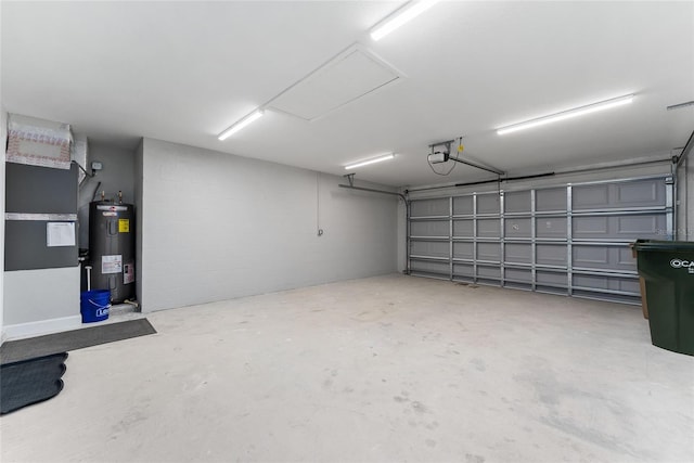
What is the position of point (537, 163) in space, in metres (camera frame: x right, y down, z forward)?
(3.77, -1.35, 5.52)

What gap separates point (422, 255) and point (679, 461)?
21.0 ft

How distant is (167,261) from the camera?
4.31 meters

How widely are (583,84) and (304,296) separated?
475cm

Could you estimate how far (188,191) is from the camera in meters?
4.54

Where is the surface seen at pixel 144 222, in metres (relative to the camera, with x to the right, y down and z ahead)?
(-2.99, -0.13, 4.12)

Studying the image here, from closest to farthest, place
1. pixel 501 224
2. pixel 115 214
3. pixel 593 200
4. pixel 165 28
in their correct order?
pixel 165 28, pixel 115 214, pixel 593 200, pixel 501 224

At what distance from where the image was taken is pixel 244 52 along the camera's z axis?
2.17 metres

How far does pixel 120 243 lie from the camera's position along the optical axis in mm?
4215

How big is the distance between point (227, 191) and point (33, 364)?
125 inches

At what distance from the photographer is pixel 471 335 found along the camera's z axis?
10.8 feet

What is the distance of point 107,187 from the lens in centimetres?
452

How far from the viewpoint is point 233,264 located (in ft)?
16.5

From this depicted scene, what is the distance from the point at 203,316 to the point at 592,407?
4.29 m

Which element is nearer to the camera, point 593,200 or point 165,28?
point 165,28

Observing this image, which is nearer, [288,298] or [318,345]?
[318,345]

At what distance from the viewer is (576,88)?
2.67m

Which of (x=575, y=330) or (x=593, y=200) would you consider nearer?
(x=575, y=330)

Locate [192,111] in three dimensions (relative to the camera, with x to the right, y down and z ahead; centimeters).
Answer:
(-179, -140, 323)

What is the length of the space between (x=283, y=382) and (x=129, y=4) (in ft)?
9.20

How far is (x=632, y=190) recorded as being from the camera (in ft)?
16.3

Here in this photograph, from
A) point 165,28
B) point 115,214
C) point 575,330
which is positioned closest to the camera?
point 165,28

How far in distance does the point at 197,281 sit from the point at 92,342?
1623 mm
